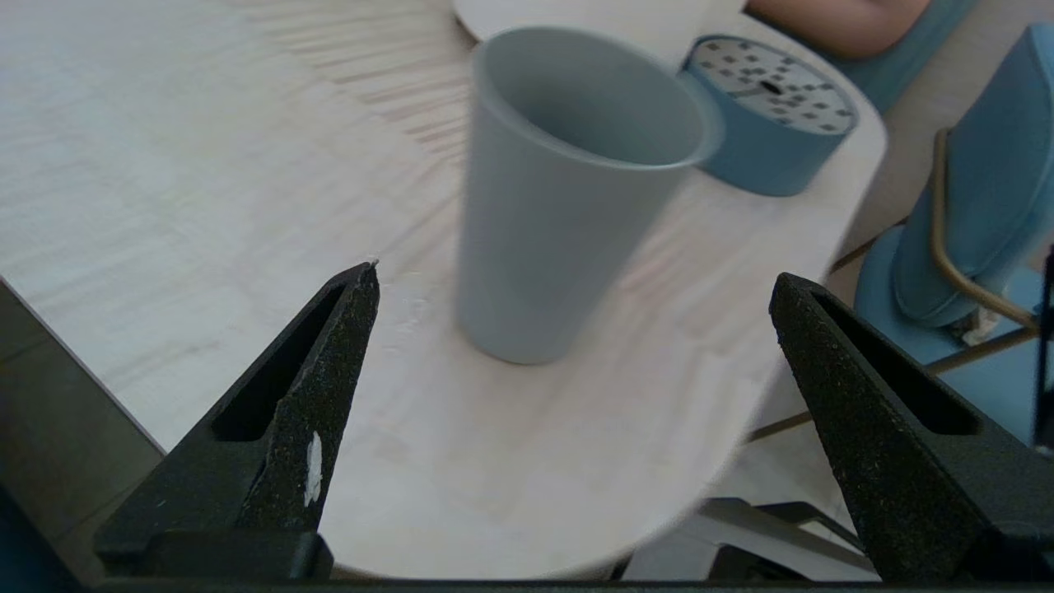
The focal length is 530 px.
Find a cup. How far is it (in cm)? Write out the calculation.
Position in the image: (594, 130)
Opposite edges: (456, 289), (632, 49)
Apparent size = √((632 − 456)² + (289 − 49)²) = 298 px
Actual size ≈ 11.3 cm
Distance from the camera = focal length × actual size ÷ apparent size = 530 × 11.3 ÷ 298 = 20.1 cm
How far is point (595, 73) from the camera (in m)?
0.195
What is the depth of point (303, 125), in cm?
30.7
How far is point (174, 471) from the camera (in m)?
0.071
